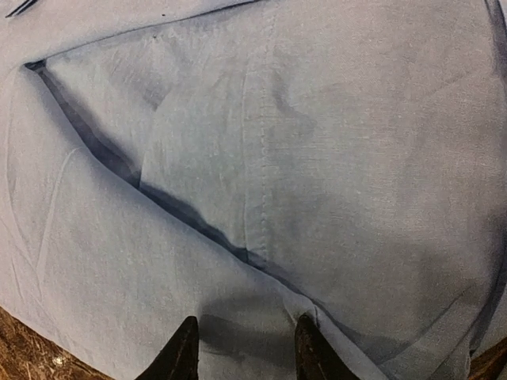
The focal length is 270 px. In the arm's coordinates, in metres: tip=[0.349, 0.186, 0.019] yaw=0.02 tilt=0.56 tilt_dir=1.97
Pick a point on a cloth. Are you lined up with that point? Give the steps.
Cloth: pixel (261, 158)
Spot straight below the gripper: (247, 328)
Offset right in the image: about 0.008 m
Offset up in the image: about 0.061 m
Image right, in the arm's axes = (cos(yaw), sin(yaw)) = (cos(0.02), sin(0.02)) = (1.000, 0.020)
Image up, in the arm's axes = (-sin(yaw), cos(yaw)) = (-0.020, 1.000)
Move = offset right * image right + offset up * image up = 0.008 * (1.000, 0.020) + 0.061 * (-0.020, 1.000) = (0.007, 0.061) m
New position = tip + move = (0.349, 0.186) + (0.007, 0.061) = (0.356, 0.247) m
Length of the move = sqrt(0.007^2 + 0.061^2) = 0.061 m
Lined up (within 0.02 m)? 0.061 >= 0.02, so no
